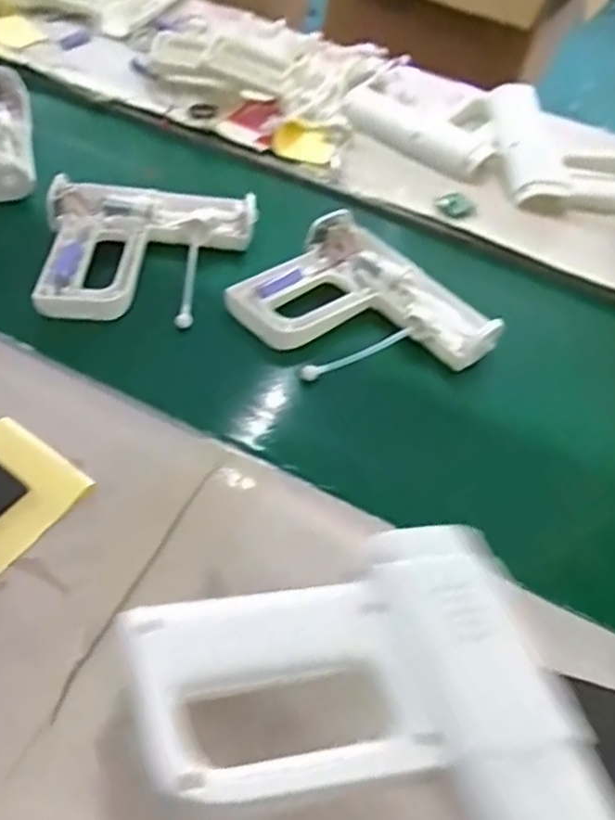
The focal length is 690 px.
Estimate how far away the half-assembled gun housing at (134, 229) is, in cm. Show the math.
Edge pixels: (47, 218), (252, 238)
Physical size ≈ 21.0 cm
Size in pixels = √((252 - 47)² + (238 - 218)²) = 206 px
Distance from the camera = focal length × physical size / size in pixels = 690 × 21.0 / 206 = 70.3 cm
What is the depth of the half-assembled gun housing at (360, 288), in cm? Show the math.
Edge pixels: (310, 226), (488, 353)
Physical size ≈ 21.3 cm
Size in pixels = √((488 - 310)² + (353 - 226)²) = 219 px
Distance from the camera = focal length × physical size / size in pixels = 690 × 21.3 / 219 = 67.1 cm
